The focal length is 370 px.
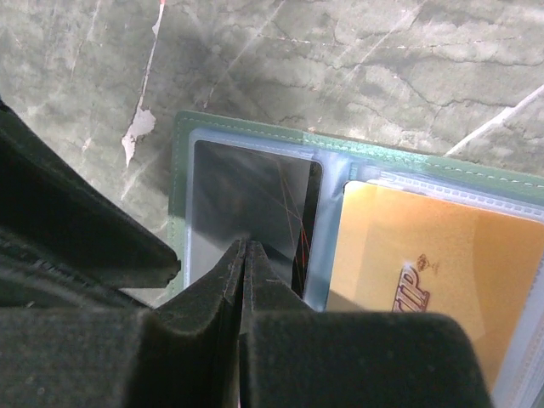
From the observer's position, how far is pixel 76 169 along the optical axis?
20.9cm

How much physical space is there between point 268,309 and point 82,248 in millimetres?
79

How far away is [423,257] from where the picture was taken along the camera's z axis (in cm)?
12.2

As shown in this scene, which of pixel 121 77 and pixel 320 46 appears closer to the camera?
pixel 320 46

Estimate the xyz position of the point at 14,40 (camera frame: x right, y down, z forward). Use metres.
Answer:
(-0.151, -0.096, 0.209)

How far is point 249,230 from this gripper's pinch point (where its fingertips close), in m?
0.011

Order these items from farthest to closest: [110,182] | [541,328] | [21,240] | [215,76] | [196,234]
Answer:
[110,182], [196,234], [215,76], [541,328], [21,240]

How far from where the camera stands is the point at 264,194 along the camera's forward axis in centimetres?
15.1

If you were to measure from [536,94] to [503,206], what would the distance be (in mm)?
32

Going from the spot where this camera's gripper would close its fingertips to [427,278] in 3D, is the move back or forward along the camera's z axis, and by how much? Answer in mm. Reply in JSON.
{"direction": "back", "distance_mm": 26}

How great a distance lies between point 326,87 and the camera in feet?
0.425

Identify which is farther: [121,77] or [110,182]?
[110,182]

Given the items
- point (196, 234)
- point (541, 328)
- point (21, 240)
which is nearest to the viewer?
point (21, 240)

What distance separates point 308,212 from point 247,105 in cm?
4.8

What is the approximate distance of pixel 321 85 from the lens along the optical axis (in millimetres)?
130

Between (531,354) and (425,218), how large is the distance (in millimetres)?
55

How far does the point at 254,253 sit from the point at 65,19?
0.161m

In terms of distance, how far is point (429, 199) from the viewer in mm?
118

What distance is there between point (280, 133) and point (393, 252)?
0.060 meters

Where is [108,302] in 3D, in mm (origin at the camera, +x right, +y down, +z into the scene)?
(-43, 26, 95)

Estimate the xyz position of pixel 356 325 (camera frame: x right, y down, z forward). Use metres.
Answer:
(0.007, 0.011, 0.033)

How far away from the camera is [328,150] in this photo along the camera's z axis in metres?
0.134

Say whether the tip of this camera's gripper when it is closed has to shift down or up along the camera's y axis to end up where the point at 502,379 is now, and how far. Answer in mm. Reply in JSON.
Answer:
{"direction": "down", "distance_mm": 41}

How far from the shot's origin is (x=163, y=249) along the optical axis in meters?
0.134

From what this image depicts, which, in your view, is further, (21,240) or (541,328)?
(541,328)

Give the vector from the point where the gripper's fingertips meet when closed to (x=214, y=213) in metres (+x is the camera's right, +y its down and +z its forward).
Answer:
(-0.016, -0.014, 0.017)

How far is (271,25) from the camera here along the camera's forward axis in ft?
0.438
